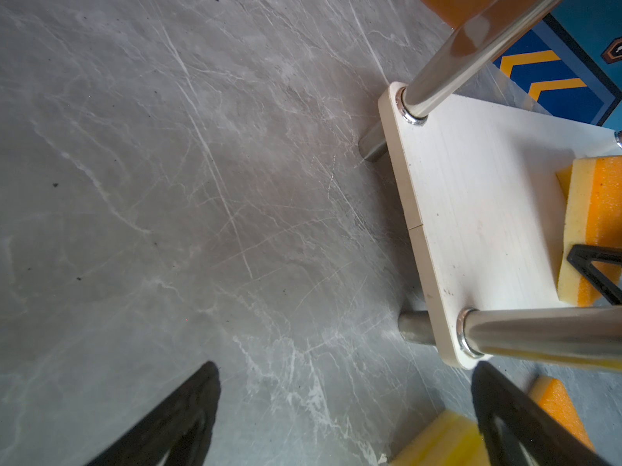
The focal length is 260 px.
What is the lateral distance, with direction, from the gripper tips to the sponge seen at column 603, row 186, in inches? Right: 8.8 in.
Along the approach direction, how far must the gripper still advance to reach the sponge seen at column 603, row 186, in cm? 15.8 cm.
